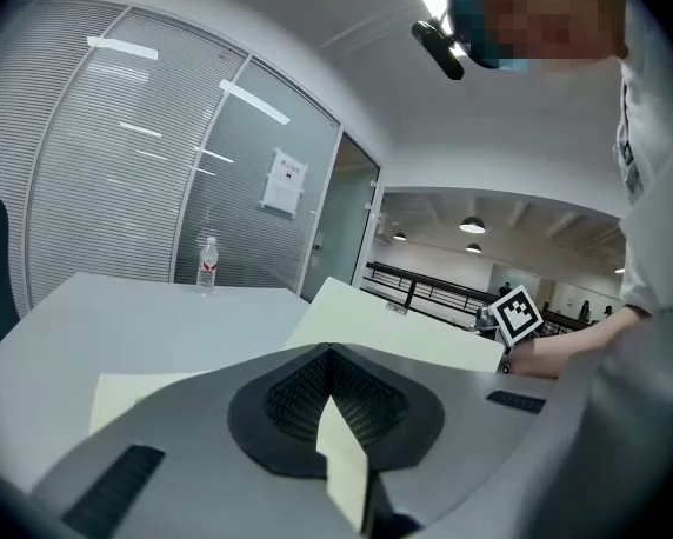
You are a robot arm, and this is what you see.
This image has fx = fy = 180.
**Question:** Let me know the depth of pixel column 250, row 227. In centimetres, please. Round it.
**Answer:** The depth is 120 cm.

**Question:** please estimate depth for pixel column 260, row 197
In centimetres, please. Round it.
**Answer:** Pixel column 260, row 197 sits about 119 cm away.

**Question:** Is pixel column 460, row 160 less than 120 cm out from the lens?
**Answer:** no

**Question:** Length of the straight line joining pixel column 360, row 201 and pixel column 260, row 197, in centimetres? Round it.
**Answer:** That's roughly 134 cm.

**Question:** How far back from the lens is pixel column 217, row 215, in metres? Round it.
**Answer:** 1.01 m from the camera.

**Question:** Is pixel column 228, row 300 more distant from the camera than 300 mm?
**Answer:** yes

